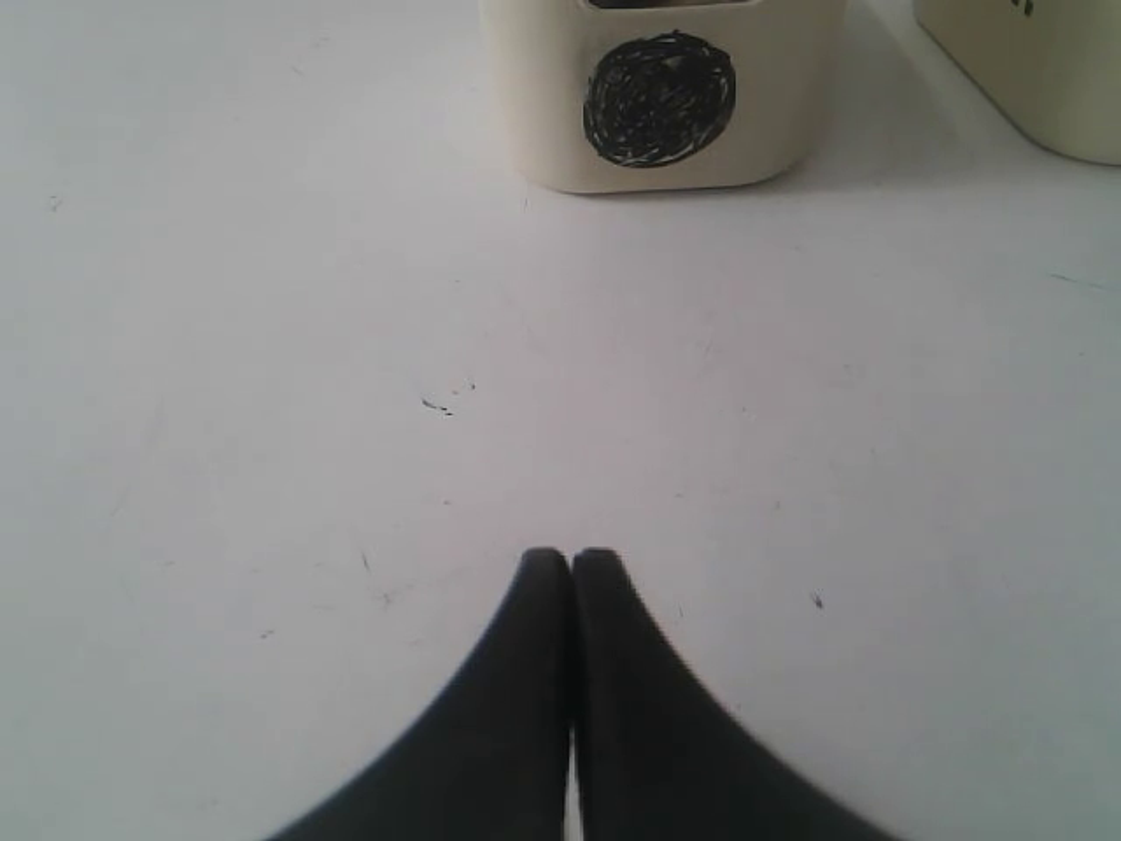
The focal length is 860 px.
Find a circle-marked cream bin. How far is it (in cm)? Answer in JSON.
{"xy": [668, 97], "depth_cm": 38.3}
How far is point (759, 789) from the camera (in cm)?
6.5
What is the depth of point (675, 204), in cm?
42.2
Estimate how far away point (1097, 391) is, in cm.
31.8
